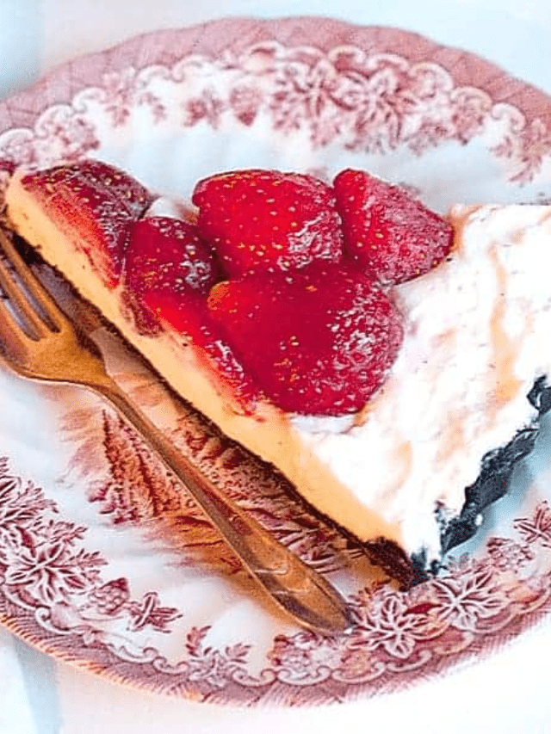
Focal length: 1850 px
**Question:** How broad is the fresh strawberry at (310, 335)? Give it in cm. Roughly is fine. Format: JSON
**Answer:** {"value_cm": 4}

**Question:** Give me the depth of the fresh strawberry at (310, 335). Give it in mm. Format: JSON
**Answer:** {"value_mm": 457}

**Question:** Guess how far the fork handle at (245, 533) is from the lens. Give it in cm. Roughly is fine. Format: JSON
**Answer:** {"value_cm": 45}

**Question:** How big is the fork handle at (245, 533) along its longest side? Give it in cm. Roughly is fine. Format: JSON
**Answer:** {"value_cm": 8}

